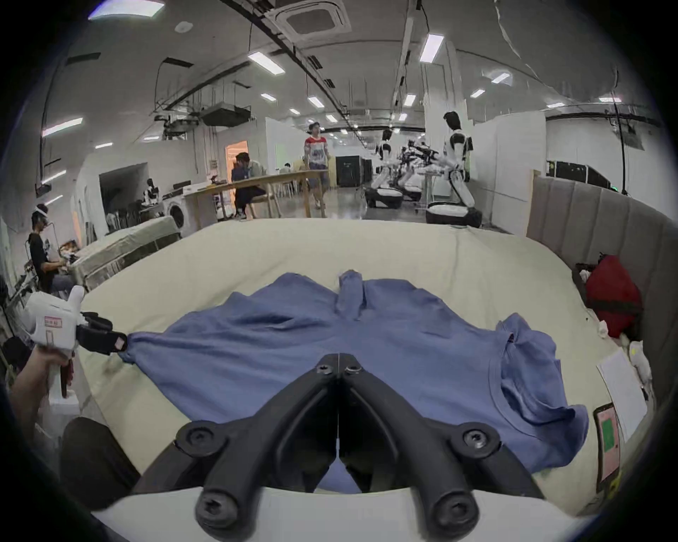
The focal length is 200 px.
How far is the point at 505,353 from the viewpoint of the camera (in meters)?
0.21

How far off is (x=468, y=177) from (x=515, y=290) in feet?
7.55

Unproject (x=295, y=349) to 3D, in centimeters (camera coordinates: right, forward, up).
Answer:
(-6.3, 27.4, -11.3)

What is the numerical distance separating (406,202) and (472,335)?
4.46 meters

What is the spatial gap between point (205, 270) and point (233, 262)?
3.92 inches

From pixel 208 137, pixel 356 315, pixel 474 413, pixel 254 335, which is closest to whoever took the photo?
pixel 474 413

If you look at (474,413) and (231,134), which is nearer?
(474,413)

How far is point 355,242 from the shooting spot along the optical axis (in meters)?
0.70

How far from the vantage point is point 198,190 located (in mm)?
2016

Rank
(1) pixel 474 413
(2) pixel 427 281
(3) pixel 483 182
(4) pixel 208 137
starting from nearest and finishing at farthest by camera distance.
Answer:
1. (1) pixel 474 413
2. (2) pixel 427 281
3. (3) pixel 483 182
4. (4) pixel 208 137

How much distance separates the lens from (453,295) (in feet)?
1.28

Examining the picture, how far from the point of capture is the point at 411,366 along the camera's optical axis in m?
0.24

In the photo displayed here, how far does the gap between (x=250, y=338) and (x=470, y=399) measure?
32.5 centimetres

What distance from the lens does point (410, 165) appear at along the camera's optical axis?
410.9 cm

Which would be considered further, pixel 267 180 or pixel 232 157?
pixel 232 157

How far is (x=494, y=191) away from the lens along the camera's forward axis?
229.8 centimetres

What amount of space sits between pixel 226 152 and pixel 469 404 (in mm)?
8713

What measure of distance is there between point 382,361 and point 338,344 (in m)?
0.07

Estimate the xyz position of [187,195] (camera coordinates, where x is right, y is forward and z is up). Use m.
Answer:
(-1.884, 1.913, 0.949)

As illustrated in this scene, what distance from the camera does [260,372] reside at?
0.24 m

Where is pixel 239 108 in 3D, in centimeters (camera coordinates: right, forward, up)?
(-334.9, 472.5, 552.0)

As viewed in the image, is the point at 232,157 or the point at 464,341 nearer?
the point at 464,341

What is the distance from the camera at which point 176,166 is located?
4837mm
